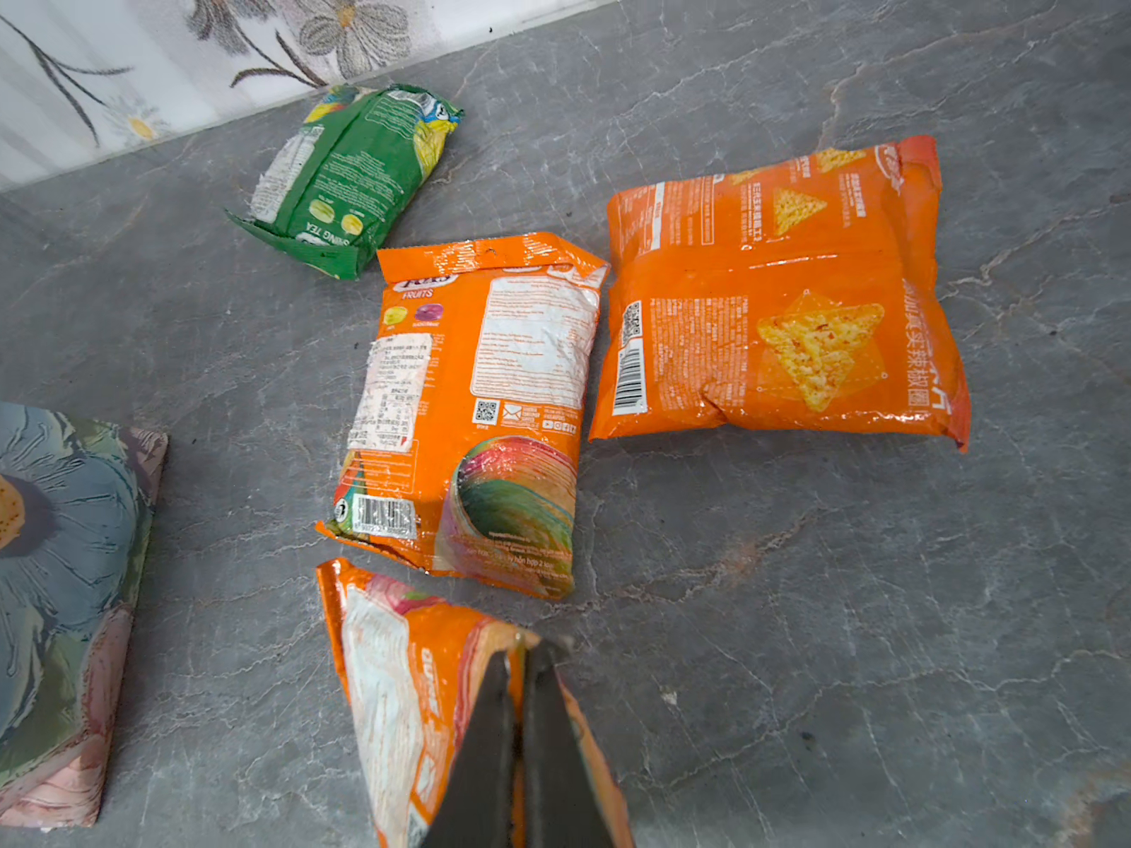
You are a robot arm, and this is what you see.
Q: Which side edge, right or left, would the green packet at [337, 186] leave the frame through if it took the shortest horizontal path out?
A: Left.
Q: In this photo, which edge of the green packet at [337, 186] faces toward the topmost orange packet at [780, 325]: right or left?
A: Right.
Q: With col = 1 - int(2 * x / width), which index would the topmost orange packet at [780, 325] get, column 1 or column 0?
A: Column 0.
